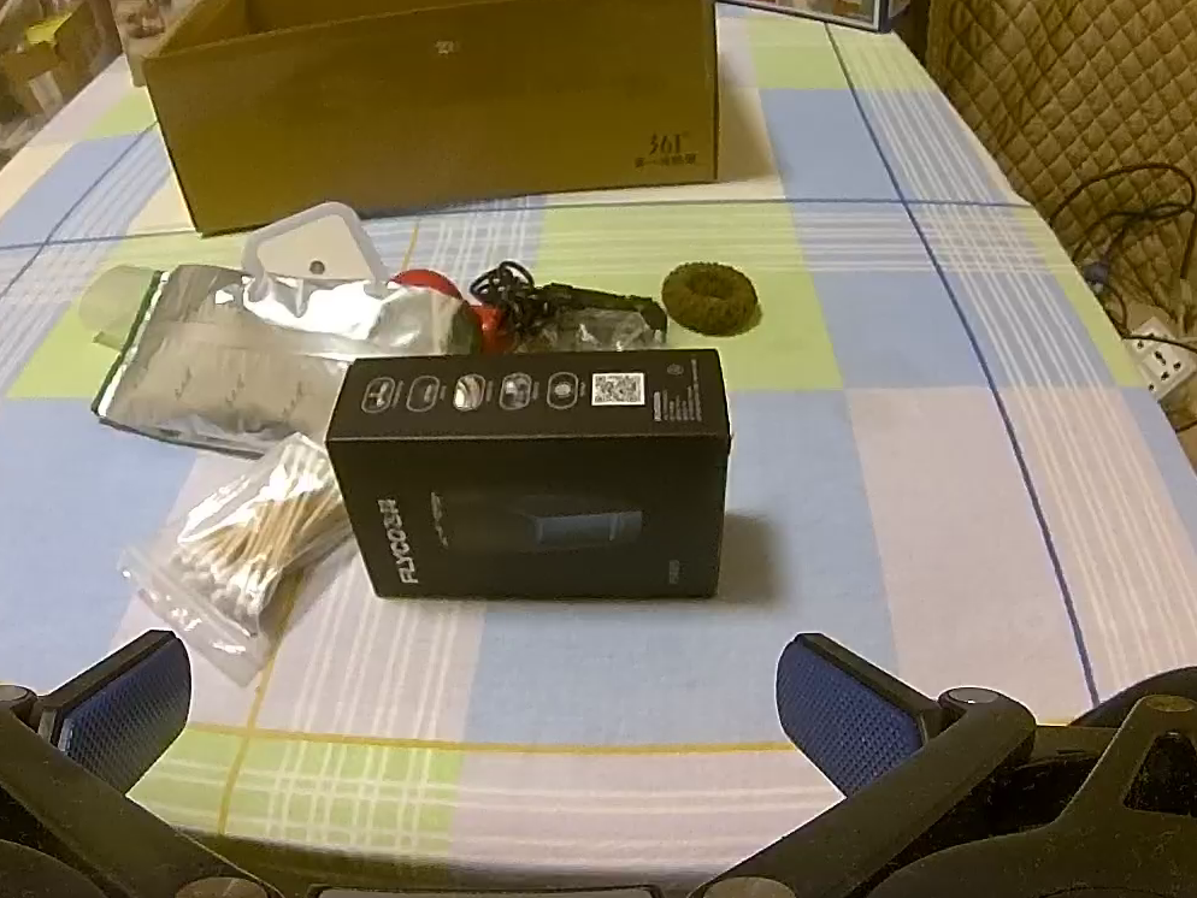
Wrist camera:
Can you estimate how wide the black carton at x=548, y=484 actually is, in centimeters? Roughly 8.8 cm
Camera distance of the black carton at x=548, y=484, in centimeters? Roughly 28.2 cm
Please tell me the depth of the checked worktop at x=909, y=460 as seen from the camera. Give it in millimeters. Roughly 346 mm
